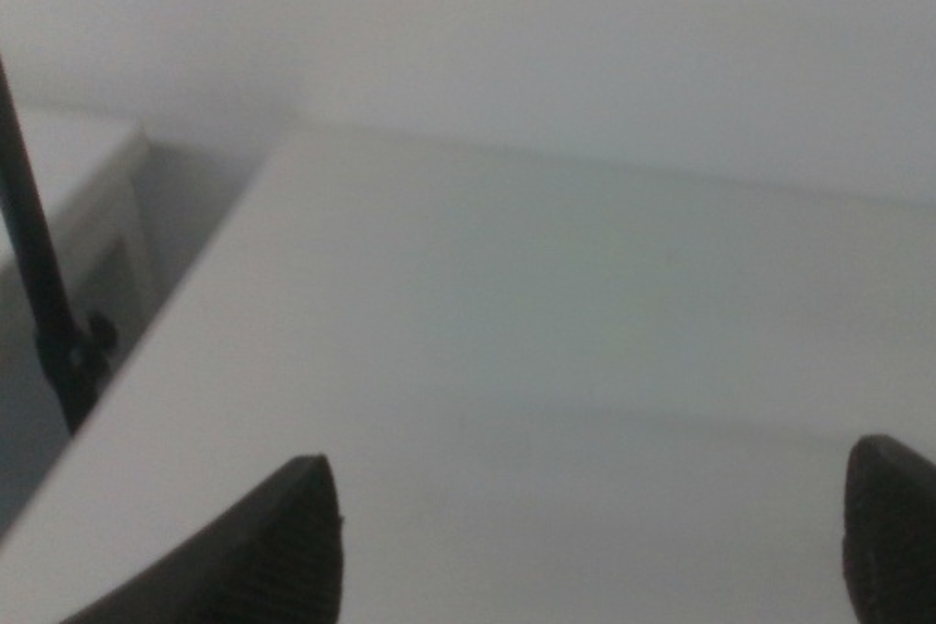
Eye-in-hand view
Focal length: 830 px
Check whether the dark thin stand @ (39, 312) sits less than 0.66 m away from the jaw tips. yes
